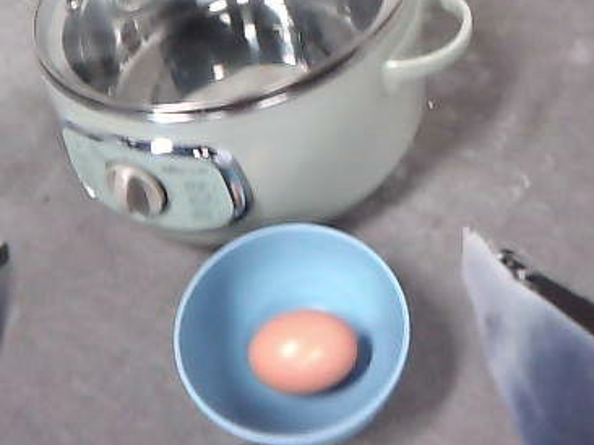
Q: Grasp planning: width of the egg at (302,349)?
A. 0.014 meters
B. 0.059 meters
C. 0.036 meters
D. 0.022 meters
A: B
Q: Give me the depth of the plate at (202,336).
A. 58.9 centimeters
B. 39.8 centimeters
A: B
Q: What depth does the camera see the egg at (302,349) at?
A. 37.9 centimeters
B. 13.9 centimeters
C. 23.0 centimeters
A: A
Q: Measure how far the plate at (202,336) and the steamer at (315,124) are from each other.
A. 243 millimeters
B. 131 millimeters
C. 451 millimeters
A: B
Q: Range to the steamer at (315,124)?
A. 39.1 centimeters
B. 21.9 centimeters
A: A
